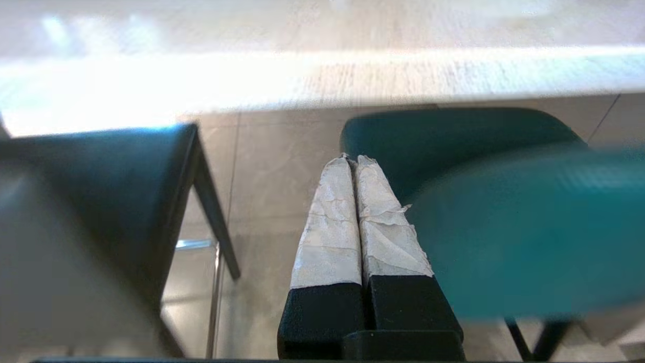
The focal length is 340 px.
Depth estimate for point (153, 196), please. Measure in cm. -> 50.5
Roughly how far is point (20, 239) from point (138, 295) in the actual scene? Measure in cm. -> 14.9
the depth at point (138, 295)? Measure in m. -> 0.366
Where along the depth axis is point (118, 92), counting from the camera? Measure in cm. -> 23.0
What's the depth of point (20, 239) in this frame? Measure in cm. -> 24.4
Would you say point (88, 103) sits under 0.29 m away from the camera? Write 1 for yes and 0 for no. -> 1
